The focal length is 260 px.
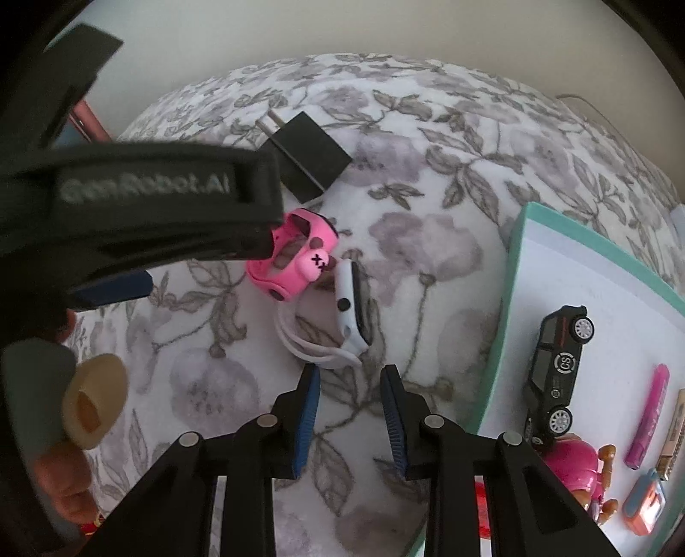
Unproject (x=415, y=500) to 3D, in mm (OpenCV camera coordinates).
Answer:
(35, 101, 103)

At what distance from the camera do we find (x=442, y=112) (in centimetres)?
19.1

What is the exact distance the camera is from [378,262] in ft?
0.495

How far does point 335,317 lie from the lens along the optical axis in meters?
0.144

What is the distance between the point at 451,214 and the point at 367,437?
14.2cm

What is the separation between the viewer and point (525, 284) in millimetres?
129

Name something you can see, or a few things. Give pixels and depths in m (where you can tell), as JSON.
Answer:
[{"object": "black toy car", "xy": [556, 369], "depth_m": 0.086}, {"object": "mint-rimmed box", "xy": [514, 265], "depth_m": 0.111}, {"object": "white watch", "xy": [352, 305]}, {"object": "black plug adapter", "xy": [306, 156], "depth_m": 0.144}, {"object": "pink marker", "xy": [648, 415]}, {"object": "pink watch", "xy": [295, 257]}]

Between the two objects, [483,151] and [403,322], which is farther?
[483,151]

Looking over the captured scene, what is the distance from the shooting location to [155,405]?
0.460 ft

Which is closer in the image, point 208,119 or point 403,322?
point 403,322

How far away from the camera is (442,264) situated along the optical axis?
0.145 meters

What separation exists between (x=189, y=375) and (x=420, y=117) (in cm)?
28.2

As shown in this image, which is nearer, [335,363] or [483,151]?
[335,363]

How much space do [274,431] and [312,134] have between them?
16.5cm

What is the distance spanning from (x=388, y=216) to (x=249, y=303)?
0.339 ft

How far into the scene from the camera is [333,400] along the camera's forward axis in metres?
0.128

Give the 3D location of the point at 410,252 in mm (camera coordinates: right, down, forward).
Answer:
(37, -29, 150)

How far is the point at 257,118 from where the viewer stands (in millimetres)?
224
